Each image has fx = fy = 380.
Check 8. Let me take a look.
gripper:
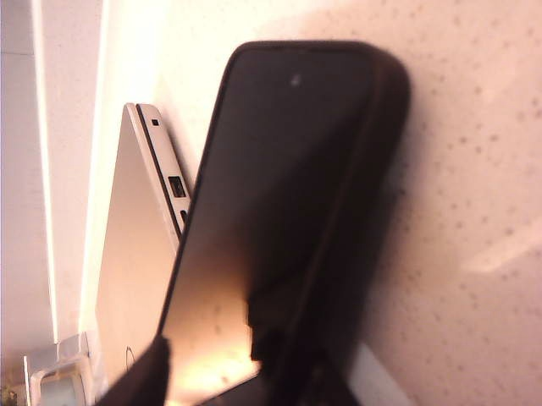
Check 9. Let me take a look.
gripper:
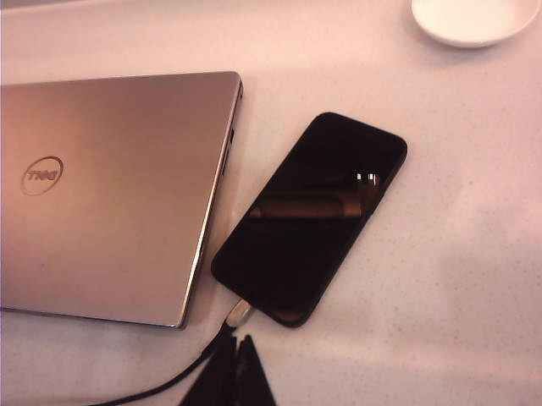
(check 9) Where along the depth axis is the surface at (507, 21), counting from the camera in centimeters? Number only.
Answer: 33.4
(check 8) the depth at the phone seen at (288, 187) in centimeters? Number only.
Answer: 9.5
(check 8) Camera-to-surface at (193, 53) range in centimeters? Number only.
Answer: 17.7
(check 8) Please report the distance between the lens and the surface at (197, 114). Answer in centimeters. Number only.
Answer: 18.0
